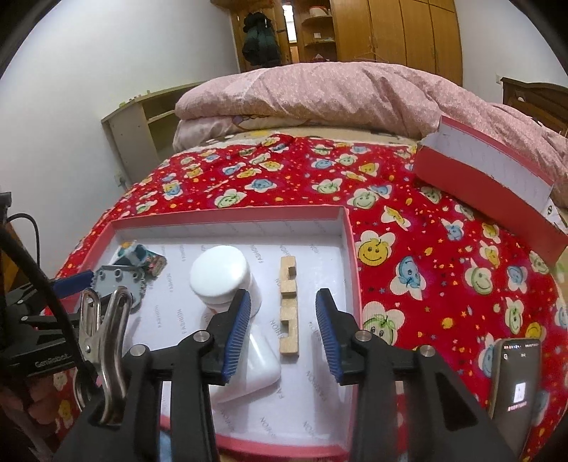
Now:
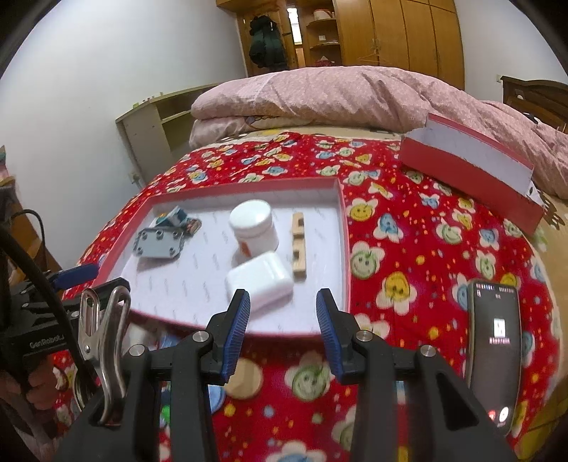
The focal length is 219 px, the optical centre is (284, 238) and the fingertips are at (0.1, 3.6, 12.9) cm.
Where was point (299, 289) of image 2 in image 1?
[289, 373]
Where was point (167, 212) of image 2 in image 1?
[129, 244]
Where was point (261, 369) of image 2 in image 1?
out of view
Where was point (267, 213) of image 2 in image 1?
[244, 268]
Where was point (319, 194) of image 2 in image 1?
[317, 225]
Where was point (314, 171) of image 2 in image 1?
[309, 185]
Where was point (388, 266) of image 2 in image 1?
[409, 338]
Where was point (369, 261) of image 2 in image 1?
[384, 330]
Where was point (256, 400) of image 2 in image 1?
out of view
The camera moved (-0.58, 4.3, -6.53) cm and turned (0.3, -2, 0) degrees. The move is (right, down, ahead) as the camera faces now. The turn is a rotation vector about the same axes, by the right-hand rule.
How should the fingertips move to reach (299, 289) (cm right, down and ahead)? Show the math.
Match in image 1: (289, 373)
Lens distortion: too large to triangulate
Estimated depth: about 18.6 cm
Right of the camera = (x - centre x) * depth / focal length = (299 - 284) * 18.6 / 219 = 1.3 cm
Down from the camera = (y - centre y) * depth / focal length = (289 - 238) * 18.6 / 219 = 4.3 cm
From the fingertips = (right, down, depth) - fingertips = (1.3, 4.3, 18.6) - (0.1, 3.6, 12.9) = (1.2, 0.7, 5.7) cm
Is that point where the fingertips would close? no
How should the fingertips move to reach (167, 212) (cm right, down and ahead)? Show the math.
Match in image 1: (129, 244)
Lens distortion: too large to triangulate
Estimated depth: about 29.8 cm
Right of the camera: about -17.7 cm
Down from the camera: about -3.9 cm
From the fingertips = (right, down, depth) - fingertips = (-17.7, -3.9, 29.8) - (0.1, 3.6, 12.9) = (-17.8, -7.5, 16.9) cm
Is that point where the fingertips would close? no
